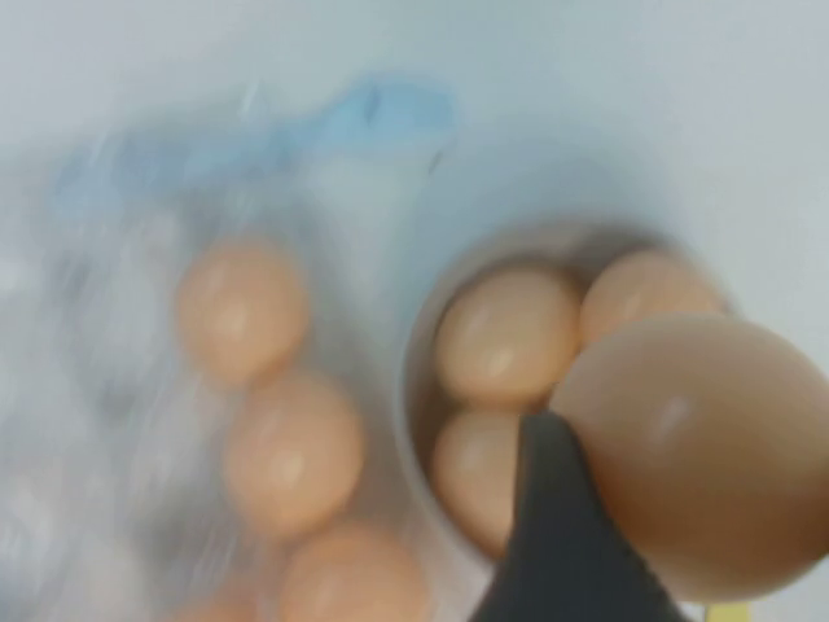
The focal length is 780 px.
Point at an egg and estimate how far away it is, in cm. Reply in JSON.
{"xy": [294, 450], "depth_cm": 22.9}
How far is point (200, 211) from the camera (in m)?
0.298
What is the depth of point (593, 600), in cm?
6.8
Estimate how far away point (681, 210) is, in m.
0.324
